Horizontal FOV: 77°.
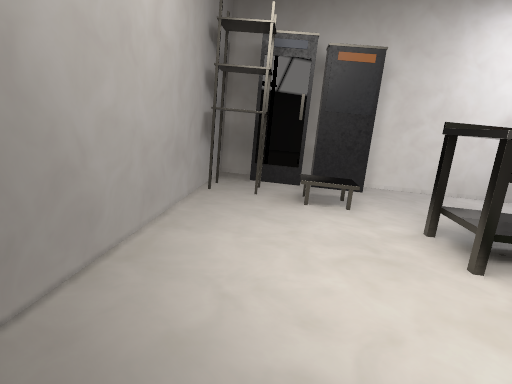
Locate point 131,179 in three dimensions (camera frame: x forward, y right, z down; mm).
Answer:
(2062, -798, -80)

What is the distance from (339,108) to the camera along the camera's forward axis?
4154 mm

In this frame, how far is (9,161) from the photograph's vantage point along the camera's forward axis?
113.4 centimetres

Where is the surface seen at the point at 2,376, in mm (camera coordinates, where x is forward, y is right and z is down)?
(968, -763, 555)

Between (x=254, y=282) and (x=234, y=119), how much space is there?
3.49m

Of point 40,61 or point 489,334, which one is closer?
point 40,61

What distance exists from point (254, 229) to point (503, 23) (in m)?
4.41

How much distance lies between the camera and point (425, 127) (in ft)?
14.88

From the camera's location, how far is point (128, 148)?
197.7 cm

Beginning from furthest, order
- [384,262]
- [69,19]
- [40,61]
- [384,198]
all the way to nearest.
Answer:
1. [384,198]
2. [384,262]
3. [69,19]
4. [40,61]

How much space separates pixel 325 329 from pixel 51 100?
146.1cm

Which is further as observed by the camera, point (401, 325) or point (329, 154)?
point (329, 154)

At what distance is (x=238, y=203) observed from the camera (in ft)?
10.51

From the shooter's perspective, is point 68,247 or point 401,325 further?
point 68,247

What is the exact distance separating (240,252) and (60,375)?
1.17 metres

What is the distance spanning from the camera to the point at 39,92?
1.23 meters

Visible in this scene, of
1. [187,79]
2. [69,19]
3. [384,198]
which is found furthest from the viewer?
[384,198]

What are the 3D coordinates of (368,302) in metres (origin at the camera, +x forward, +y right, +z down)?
(1.584, 0.554, 0.544)

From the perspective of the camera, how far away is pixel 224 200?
3.27m

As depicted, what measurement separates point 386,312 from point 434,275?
663 millimetres

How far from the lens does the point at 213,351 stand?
1.15 metres

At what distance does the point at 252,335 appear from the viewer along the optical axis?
4.133ft

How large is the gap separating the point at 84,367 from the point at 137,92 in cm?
154.9
